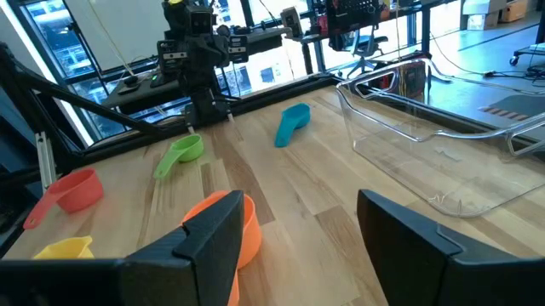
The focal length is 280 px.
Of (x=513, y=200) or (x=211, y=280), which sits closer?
(x=211, y=280)

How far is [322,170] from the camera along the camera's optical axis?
1.422 feet

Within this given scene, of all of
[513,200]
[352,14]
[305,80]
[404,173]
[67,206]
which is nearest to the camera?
[513,200]

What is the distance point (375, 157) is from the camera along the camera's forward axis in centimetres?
43.0

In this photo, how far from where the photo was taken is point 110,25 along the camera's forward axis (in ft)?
8.828

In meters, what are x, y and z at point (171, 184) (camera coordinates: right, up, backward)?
(-0.193, -0.056, -0.502)

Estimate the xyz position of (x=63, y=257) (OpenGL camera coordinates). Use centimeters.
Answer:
(-26.8, -12.9, -34.1)

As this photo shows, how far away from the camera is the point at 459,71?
116.77 inches

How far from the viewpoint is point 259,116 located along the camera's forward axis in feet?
2.349

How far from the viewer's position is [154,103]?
1056 millimetres

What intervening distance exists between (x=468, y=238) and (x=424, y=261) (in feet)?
0.042

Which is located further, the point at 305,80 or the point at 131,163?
the point at 305,80

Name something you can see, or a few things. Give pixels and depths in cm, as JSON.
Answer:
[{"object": "orange cup", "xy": [250, 243], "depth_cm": 29.4}]

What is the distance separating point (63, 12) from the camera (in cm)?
271.5

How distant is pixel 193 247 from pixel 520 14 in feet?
17.079

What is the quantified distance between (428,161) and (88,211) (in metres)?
0.564

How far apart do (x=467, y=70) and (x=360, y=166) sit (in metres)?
3.207

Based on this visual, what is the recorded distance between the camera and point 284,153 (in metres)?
0.509
